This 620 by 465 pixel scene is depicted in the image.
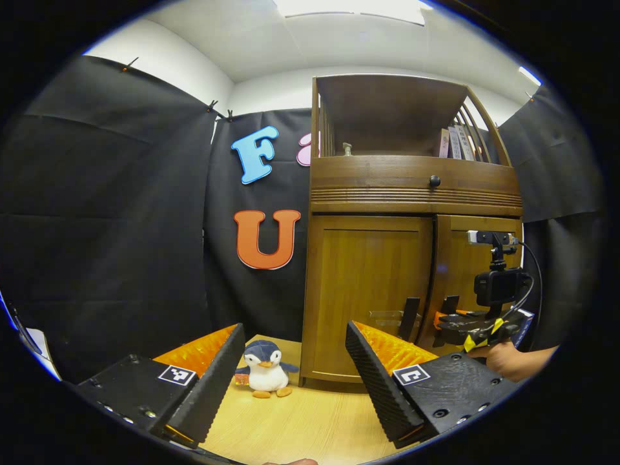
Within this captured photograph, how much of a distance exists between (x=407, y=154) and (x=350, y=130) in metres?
0.28

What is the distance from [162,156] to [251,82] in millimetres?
1612

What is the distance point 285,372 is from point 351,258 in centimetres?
39.9

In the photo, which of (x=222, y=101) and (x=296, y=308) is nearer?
(x=296, y=308)

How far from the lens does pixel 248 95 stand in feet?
4.82

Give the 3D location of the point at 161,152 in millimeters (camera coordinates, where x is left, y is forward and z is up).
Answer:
(608, 628, 381)

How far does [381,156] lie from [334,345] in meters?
0.50

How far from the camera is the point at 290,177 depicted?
0.90 meters

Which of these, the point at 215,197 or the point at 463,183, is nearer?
the point at 463,183

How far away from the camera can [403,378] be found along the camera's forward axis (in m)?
0.06

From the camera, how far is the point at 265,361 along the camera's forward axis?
38.5cm

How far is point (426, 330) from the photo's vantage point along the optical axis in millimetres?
352

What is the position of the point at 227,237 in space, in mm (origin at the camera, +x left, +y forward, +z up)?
(376, 885, -28)

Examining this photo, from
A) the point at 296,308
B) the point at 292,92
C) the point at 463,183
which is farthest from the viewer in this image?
the point at 292,92

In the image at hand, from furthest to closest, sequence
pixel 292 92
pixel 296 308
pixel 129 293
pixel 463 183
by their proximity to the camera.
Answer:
pixel 292 92 → pixel 296 308 → pixel 129 293 → pixel 463 183

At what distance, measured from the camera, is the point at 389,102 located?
0.59 metres

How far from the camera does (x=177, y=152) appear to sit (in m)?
0.70

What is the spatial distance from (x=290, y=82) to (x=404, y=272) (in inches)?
77.50

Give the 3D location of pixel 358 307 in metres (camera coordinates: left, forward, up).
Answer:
(-0.105, 0.409, -0.183)

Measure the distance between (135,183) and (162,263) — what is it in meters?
0.37

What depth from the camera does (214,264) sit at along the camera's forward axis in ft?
2.92

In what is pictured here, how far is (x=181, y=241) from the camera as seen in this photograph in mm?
729

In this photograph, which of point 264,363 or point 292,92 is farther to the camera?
point 292,92
